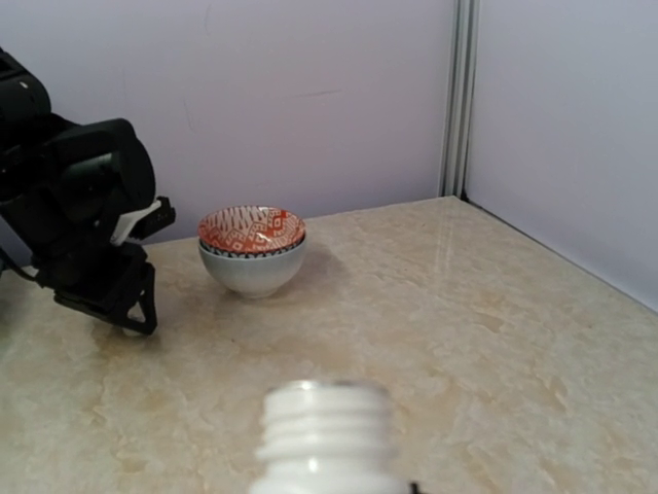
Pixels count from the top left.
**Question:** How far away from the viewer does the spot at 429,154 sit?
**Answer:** 89.5 centimetres

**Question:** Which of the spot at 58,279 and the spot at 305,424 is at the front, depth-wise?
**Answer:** the spot at 305,424

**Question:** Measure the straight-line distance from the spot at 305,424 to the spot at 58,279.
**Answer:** 40.2 centimetres

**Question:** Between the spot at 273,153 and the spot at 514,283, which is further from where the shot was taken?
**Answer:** the spot at 273,153

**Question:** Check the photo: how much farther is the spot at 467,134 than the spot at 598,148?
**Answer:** 25.0 centimetres

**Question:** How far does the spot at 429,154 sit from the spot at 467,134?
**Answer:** 7.5 centimetres

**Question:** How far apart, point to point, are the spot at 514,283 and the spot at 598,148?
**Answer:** 21.5 centimetres

